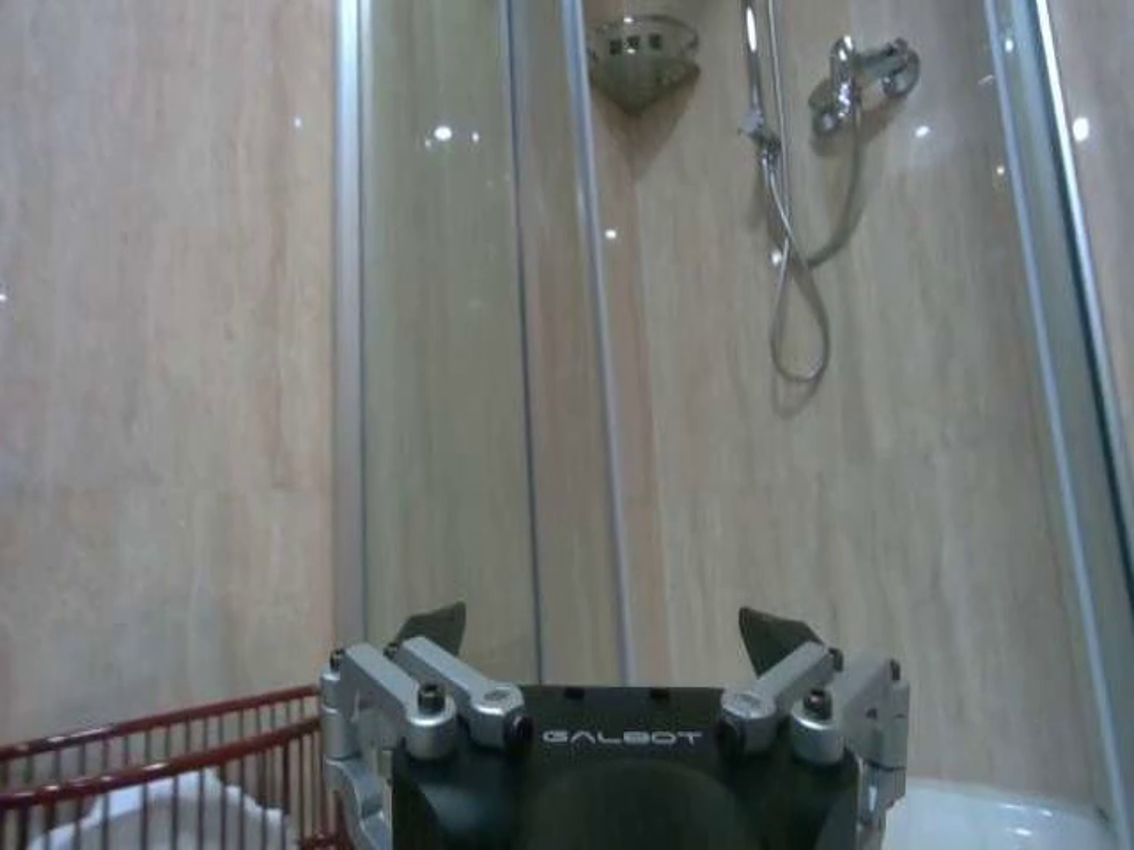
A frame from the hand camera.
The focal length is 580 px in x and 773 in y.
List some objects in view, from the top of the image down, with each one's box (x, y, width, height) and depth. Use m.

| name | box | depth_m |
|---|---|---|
| glass shower door | [358, 0, 179, 680] | 0.785 |
| red wire basket | [0, 687, 349, 163] | 0.551 |

